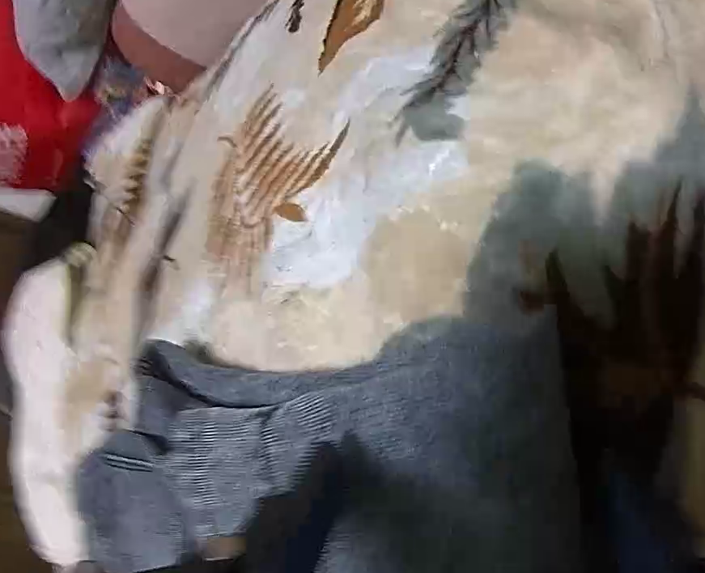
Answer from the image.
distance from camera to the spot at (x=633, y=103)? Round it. 11cm
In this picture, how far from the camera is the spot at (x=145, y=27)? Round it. 53cm
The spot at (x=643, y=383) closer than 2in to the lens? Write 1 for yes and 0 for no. 0
